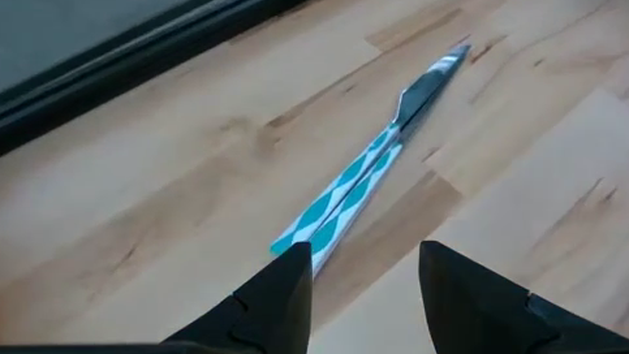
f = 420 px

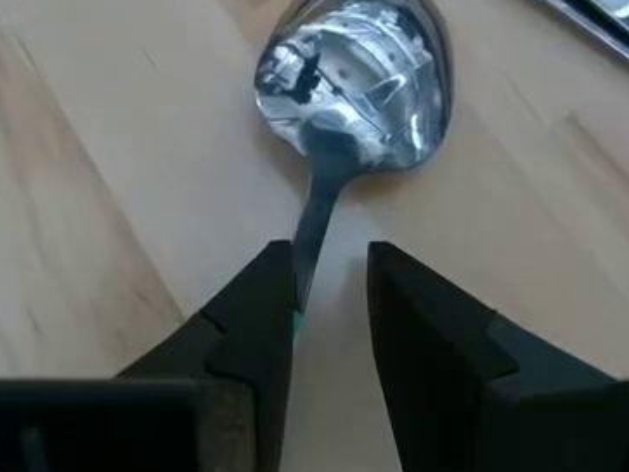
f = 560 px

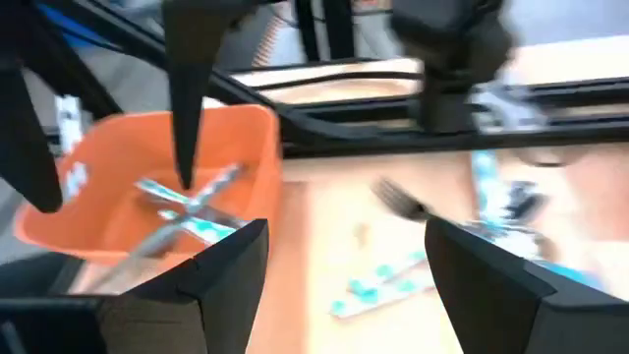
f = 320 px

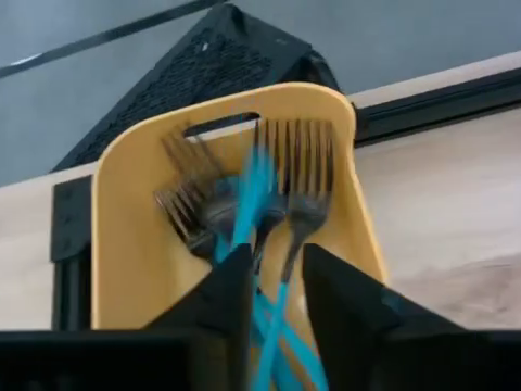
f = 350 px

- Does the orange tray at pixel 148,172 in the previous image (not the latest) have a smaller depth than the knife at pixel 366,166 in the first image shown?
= No
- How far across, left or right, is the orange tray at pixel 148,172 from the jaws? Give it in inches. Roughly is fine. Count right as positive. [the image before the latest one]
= -8
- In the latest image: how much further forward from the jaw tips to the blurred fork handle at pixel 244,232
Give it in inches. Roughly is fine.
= 4
